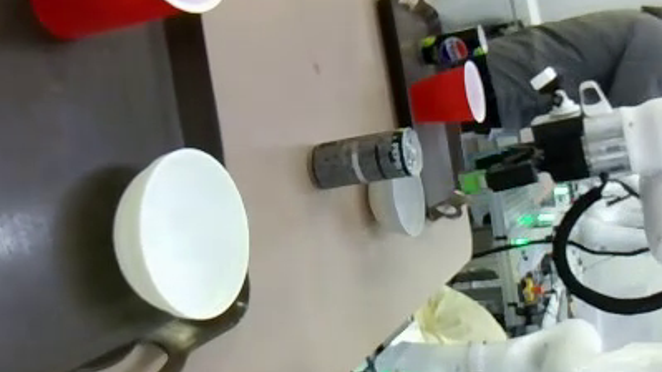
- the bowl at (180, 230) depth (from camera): 0.392m
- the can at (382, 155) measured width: 0.046m
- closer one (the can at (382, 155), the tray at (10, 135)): the tray
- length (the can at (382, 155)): 0.119m
